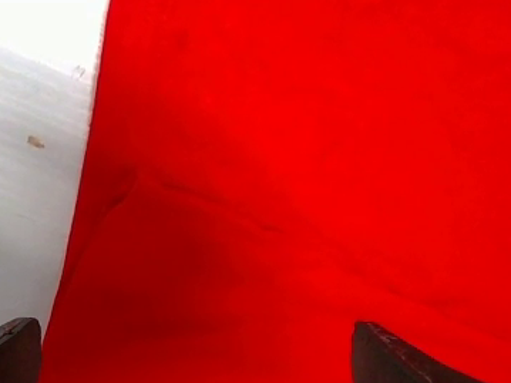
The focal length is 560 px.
[request] Say whether the red cloth at x=409, y=128 is less than 60 millimeters from the pincer tips. (yes/no)
[reply] no
